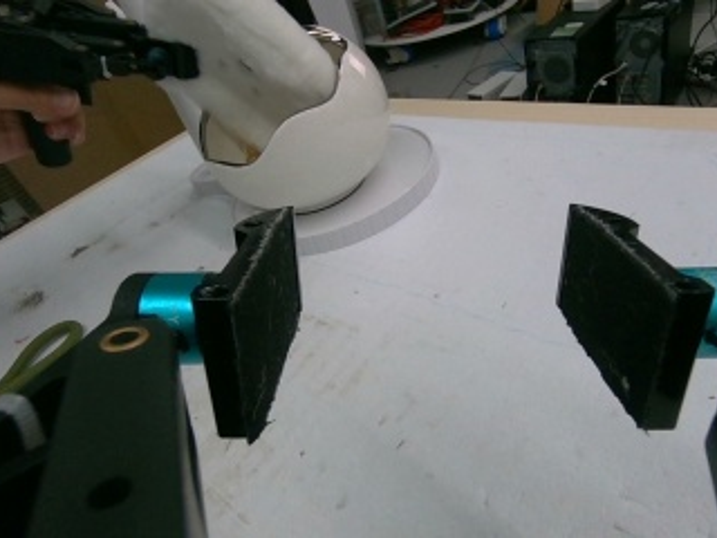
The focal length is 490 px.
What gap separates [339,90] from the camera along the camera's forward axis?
29.0 centimetres

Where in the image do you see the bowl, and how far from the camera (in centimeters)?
[310, 124], 28.7 centimeters

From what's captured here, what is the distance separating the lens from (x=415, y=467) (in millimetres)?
192

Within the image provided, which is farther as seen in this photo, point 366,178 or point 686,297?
point 366,178

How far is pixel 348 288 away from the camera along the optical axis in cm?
29.4

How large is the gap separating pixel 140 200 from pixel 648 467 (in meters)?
0.499

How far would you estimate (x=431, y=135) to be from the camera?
1.381 ft

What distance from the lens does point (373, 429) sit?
212 millimetres

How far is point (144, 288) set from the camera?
88 mm

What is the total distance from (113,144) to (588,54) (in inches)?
51.67

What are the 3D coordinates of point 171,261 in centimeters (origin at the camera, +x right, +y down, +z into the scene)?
(-14.6, -0.6, 39.2)

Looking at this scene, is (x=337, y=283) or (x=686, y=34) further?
(x=686, y=34)

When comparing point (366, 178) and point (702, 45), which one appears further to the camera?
point (702, 45)

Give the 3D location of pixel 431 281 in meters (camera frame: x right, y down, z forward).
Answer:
(0.042, 0.007, 0.274)

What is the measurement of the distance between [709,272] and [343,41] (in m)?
0.288

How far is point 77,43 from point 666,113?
39.7 centimetres

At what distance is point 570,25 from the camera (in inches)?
53.73

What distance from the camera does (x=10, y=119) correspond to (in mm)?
351
